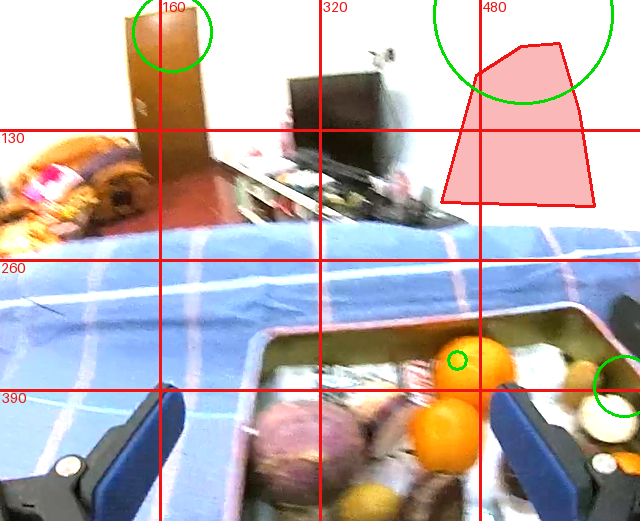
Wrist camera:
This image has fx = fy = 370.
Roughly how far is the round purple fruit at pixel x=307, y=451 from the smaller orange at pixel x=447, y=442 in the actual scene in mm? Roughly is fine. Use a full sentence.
The Euclidean distance from the round purple fruit at pixel x=307, y=451 to the smaller orange at pixel x=447, y=442 measures 67 mm.
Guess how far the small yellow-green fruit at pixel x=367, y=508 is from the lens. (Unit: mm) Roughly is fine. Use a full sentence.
Along the camera's viewing axis, the small yellow-green fruit at pixel x=367, y=508 is 125 mm out.
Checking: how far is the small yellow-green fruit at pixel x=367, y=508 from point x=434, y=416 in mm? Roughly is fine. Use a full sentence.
The real-world distance between the small yellow-green fruit at pixel x=367, y=508 and point x=434, y=416 is approximately 54 mm.
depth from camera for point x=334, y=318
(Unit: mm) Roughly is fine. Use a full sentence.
Measured from the camera, point x=334, y=318 is 231 mm away.
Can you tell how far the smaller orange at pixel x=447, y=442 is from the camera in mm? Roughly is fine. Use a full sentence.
The photo places the smaller orange at pixel x=447, y=442 at a depth of 145 mm.
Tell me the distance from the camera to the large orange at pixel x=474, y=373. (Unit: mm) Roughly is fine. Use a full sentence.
The large orange at pixel x=474, y=373 lies at roughly 169 mm from the camera.
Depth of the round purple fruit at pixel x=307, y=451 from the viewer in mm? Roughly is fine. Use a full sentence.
The round purple fruit at pixel x=307, y=451 appears at a camera distance of 125 mm.
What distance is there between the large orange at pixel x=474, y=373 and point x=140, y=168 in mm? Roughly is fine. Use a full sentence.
The distance of the large orange at pixel x=474, y=373 from point x=140, y=168 is about 3339 mm.
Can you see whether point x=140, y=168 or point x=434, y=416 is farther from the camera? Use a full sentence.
Depth comparison of point x=140, y=168 and point x=434, y=416: the farther is point x=140, y=168.
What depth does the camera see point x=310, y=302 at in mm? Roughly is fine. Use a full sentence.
In camera coordinates, point x=310, y=302 has a depth of 235 mm.
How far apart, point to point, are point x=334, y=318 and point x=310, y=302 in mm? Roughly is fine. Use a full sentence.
The straight-line distance between point x=334, y=318 and point x=310, y=302 is 18 mm.
